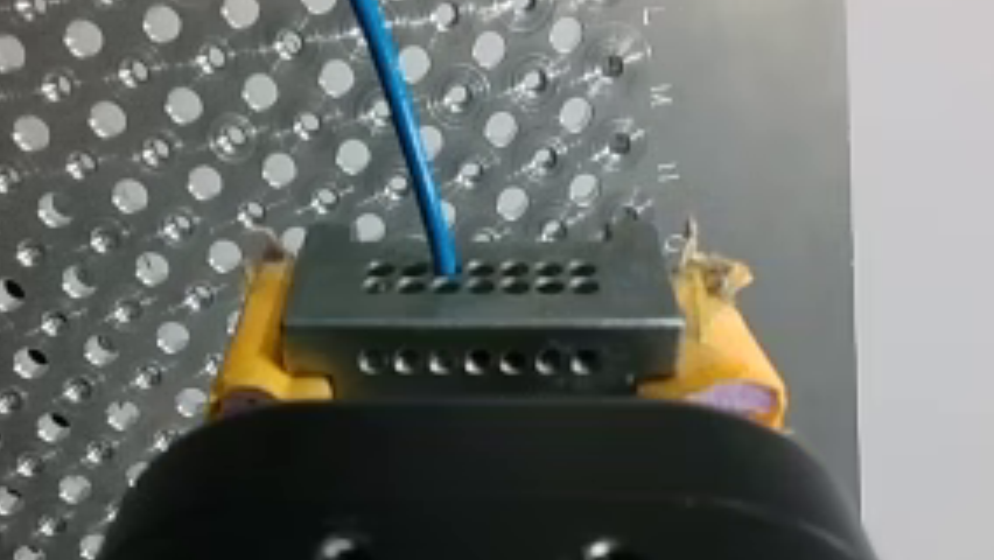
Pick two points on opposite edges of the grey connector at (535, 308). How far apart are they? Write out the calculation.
True size ~ 4.8 cm
Opposite edges: (285, 308), (677, 308)
Size in the image = 677 - 285 = 392 px
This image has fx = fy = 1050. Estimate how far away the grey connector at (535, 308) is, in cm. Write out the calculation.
Depth = focal length * true size / size in the image = 1050 * 4.8 / 392 = 12.9 cm
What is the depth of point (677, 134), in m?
0.282
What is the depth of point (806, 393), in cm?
31.2
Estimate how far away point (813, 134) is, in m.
0.284
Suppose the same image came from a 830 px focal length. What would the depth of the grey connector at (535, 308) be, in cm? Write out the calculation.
Depth = focal length * true size / size in the image = 830 * 4.8 / 392 = 10.2 cm
